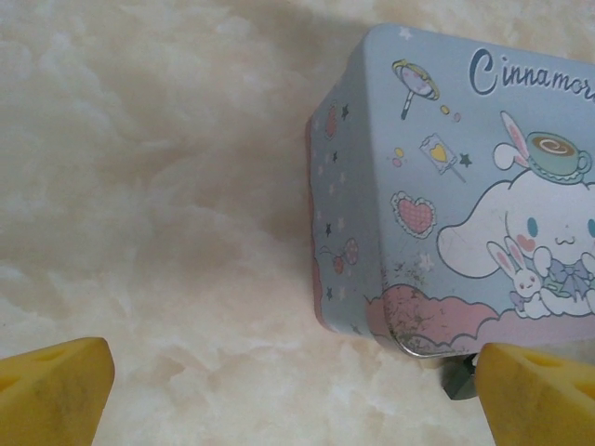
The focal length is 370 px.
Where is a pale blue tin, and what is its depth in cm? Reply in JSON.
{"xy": [465, 185], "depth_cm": 14.2}
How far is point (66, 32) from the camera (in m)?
0.18
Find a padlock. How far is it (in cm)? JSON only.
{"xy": [459, 381], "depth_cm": 19.1}
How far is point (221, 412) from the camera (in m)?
0.17
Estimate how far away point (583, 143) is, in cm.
16.6
